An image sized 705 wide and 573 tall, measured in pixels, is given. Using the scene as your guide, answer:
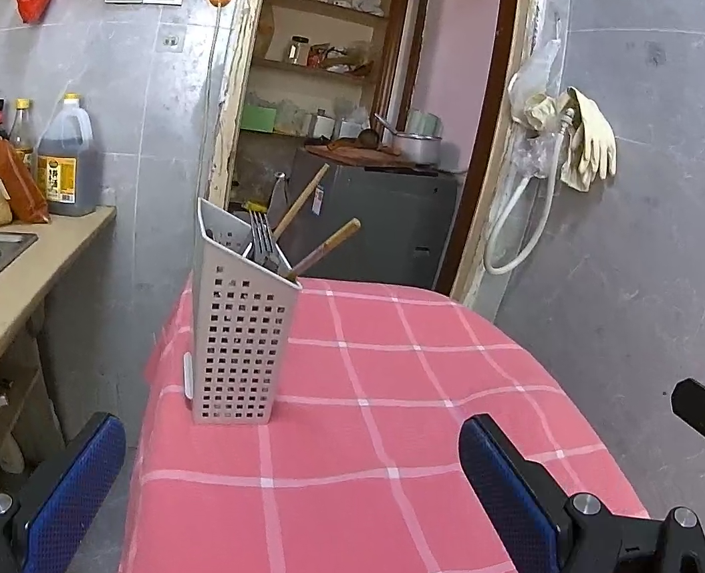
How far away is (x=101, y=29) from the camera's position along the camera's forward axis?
0.618 metres

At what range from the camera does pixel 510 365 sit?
53.0 centimetres

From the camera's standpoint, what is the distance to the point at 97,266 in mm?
826

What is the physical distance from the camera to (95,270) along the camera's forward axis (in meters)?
0.827

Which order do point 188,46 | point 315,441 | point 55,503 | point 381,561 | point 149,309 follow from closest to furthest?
point 55,503 → point 381,561 → point 315,441 → point 188,46 → point 149,309

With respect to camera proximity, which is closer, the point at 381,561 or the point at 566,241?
the point at 381,561

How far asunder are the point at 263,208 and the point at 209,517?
1.929m

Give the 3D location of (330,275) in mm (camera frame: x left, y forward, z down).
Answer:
(77, 1440, -37)

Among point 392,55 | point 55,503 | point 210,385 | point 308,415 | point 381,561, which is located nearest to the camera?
point 55,503

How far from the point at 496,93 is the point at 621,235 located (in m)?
0.521

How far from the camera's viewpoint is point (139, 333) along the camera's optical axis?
92.8cm

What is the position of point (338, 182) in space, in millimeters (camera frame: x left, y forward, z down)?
(40, 1295, -333)

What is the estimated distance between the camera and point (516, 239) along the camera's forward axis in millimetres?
1110

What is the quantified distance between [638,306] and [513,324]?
43.2 centimetres

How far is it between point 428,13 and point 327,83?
68.7 cm

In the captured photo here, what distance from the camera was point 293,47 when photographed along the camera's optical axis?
187.3cm

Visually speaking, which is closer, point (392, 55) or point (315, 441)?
point (315, 441)

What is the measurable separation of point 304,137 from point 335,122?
189mm

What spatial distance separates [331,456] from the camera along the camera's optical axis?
0.328m

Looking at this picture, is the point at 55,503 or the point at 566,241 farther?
the point at 566,241

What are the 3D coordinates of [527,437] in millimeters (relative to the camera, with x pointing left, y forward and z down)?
(-192, 393, 157)

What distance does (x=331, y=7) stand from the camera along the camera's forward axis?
1.830 m

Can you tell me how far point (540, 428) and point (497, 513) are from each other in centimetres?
37.9
